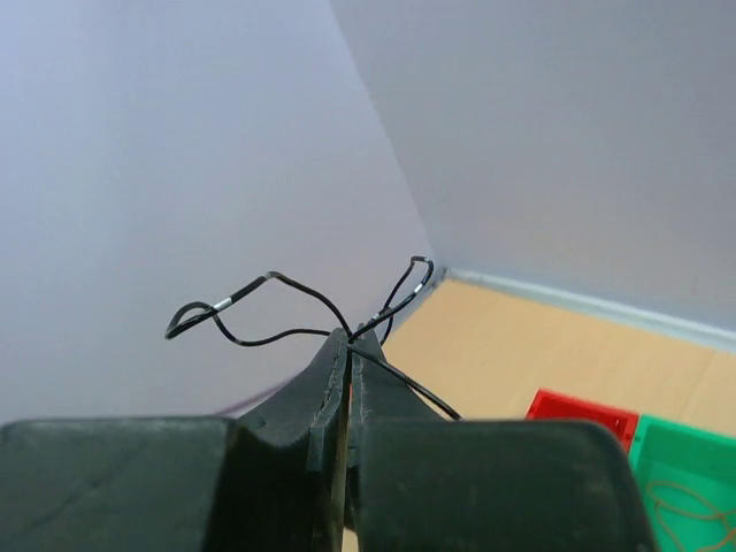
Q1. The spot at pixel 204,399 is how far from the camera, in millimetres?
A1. The spot at pixel 204,399 lies at roughly 754 mm from the camera.

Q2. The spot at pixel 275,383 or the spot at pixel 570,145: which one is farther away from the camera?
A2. Of the spot at pixel 275,383 and the spot at pixel 570,145, the more remote from the camera is the spot at pixel 275,383.

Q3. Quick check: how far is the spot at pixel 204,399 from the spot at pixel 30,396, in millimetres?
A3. Going straight from the spot at pixel 204,399 to the spot at pixel 30,396 covers 239 mm.

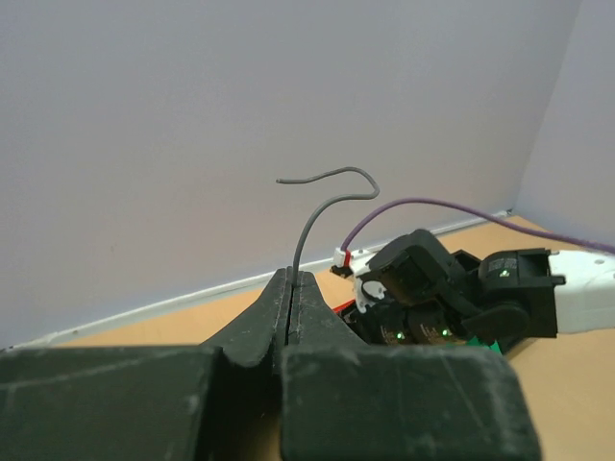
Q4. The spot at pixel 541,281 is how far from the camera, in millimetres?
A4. The spot at pixel 541,281 lies at roughly 313 mm from the camera.

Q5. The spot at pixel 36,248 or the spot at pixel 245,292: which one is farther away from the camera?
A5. Of the spot at pixel 36,248 and the spot at pixel 245,292, the more remote from the camera is the spot at pixel 245,292.

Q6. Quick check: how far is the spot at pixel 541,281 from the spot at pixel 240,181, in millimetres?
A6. Going straight from the spot at pixel 541,281 to the spot at pixel 240,181 covers 471 mm.

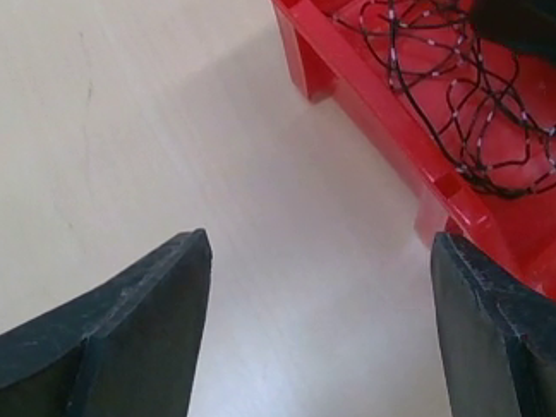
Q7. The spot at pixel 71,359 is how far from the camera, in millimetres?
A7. The spot at pixel 71,359 lies at roughly 84 mm from the camera.

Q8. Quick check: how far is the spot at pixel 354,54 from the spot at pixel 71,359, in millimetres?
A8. Going straight from the spot at pixel 354,54 to the spot at pixel 71,359 covers 168 mm.

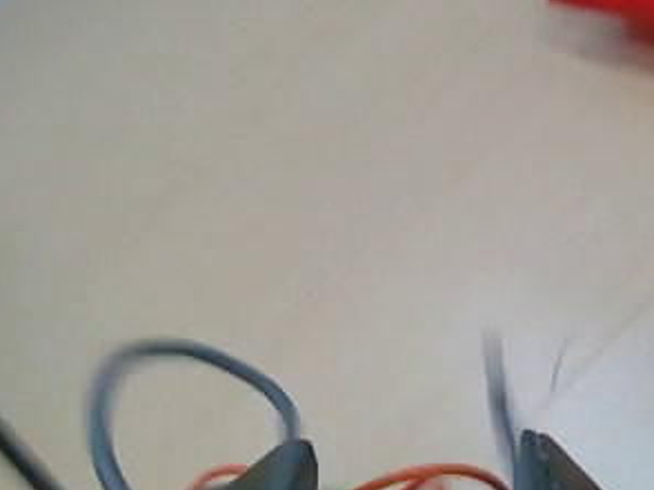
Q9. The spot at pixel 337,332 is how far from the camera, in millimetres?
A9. The spot at pixel 337,332 lies at roughly 311 mm from the camera.

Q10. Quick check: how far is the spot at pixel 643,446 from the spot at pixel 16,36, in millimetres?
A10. Going straight from the spot at pixel 643,446 to the spot at pixel 16,36 covers 477 mm.

